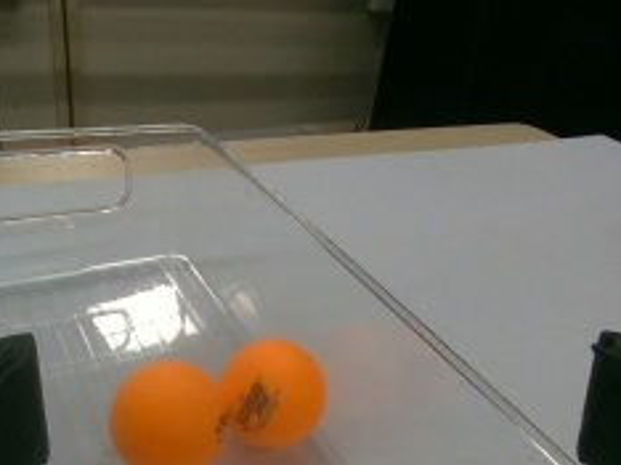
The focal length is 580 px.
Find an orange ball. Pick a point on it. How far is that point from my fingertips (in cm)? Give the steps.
Where the fingertips would meet: pixel (304, 357), depth ≈ 11.4 cm
Orange ball: pixel (165, 407), depth ≈ 18.8 cm
Ahead = object depth - fingertip depth = 18.8 - 11.4 = 7.4 cm
Right of the fingertips ≈ -3.9 cm
Down from the fingertips ≈ 2.1 cm
Distance = √(ahead² + right² + down²) = √(7.4² + (-3.9)² + 2.1²) = 8.6 cm
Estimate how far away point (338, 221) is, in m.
0.394
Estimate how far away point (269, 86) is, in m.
1.654
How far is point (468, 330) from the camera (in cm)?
31.4
